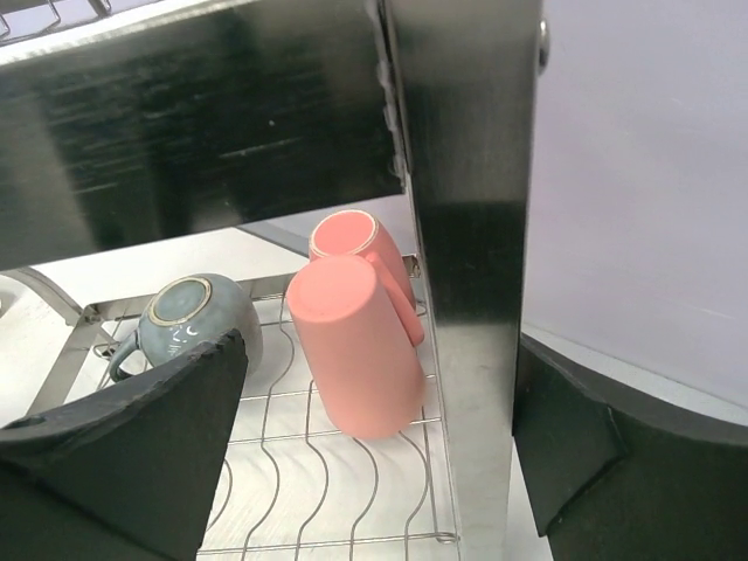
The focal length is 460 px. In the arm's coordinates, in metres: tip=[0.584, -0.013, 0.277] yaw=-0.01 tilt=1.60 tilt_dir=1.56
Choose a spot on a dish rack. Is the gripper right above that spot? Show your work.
Dish rack: at (462, 293)
Where the gripper would land: (454, 527)
Offset right in the image ≈ 0.031 m
Offset up in the image ≈ -0.030 m (measured in the arm's xy plane; from this camera angle, the point appears above the landing spot)
Image right, in the arm's axes = (cos(yaw), sin(yaw)) = (cos(-0.01), sin(-0.01)) = (1.000, -0.010)
Image up, in the arm's axes = (-sin(yaw), cos(yaw)) = (0.010, 1.000)
Move = offset right × image right + offset up × image up = 0.031 × (1.000, -0.010) + (-0.030) × (0.010, 1.000) = (0.031, -0.030) m
Goal = tip + move = (0.584, -0.013) + (0.031, -0.030) = (0.615, -0.043) m
Length of the move = √(0.031² + (-0.030)²) = 0.043 m
Lined up (within 0.02 m)? 0.043 ≥ 0.02, so no
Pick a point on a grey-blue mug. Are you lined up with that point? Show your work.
Grey-blue mug: at (188, 317)
Where the gripper would land: (454, 527)
Offset right in the image ≈ -0.179 m
Offset up in the image ≈ 0.128 m
Image right, in the arm's axes = (cos(yaw), sin(yaw)) = (cos(-0.01), sin(-0.01)) = (1.000, -0.010)
Image up, in the arm's axes = (-sin(yaw), cos(yaw)) = (0.010, 1.000)
Move = offset right × image right + offset up × image up = -0.179 × (1.000, -0.010) + 0.128 × (0.010, 1.000) = (-0.178, 0.130) m
Goal = tip + move = (0.584, -0.013) + (-0.178, 0.130) = (0.406, 0.117) m
Length of the move = √((-0.178)² + 0.130²) = 0.220 m
Lined up (within 0.02 m)? 0.220 ≥ 0.02, so no
